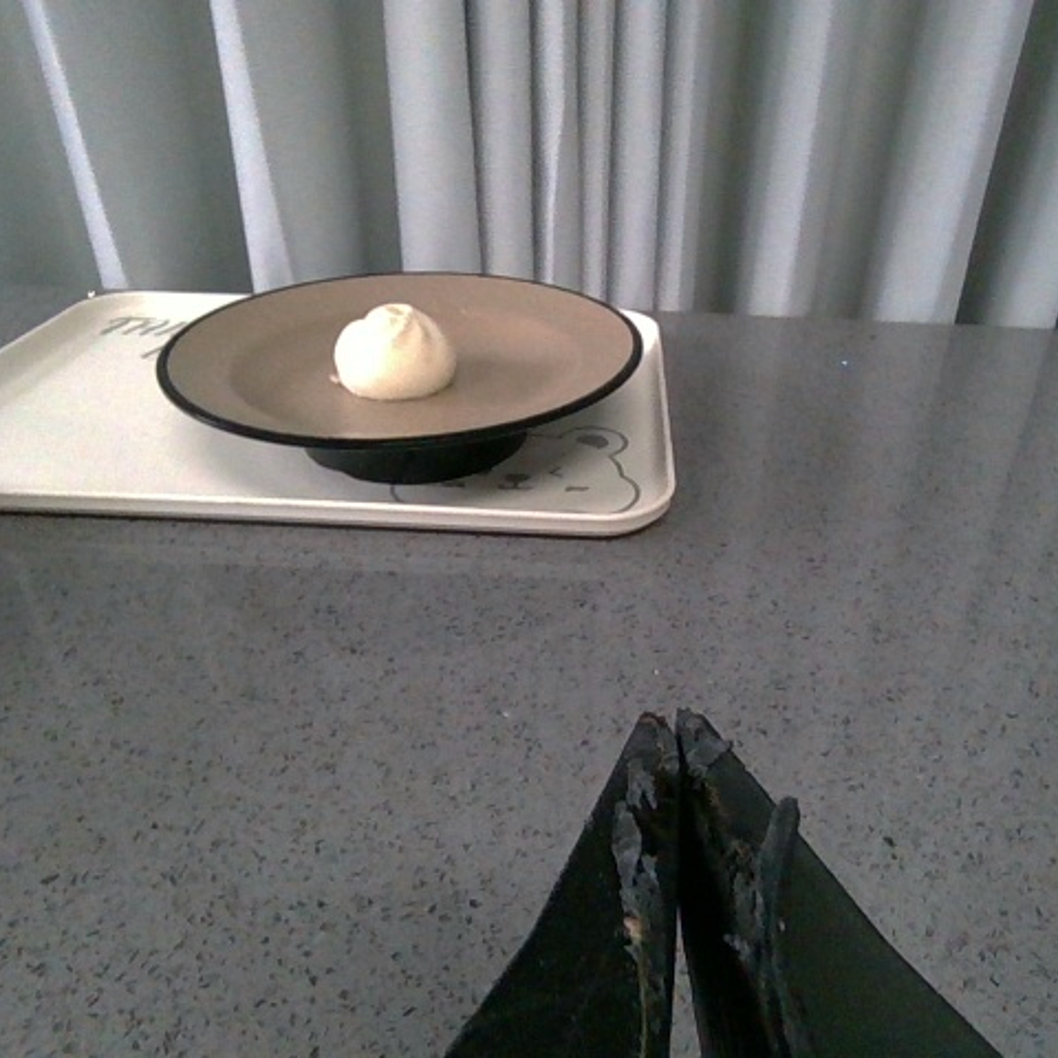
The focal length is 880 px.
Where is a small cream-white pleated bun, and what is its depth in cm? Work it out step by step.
Pixel: (395, 349)
Opposite edges: (333, 352), (455, 352)
Size in pixels = 455 − 333 = 122 px
True size ≈ 5.9 cm
Depth = focal length × true size / size in pixels = 880 × 5.9 / 122 = 42.6 cm
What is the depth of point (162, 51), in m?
0.59
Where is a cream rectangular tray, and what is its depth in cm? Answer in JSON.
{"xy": [27, 430], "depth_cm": 45.6}
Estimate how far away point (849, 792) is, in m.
0.26
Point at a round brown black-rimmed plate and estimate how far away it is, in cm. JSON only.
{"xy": [536, 355], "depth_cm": 47.5}
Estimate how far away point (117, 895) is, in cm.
22.7
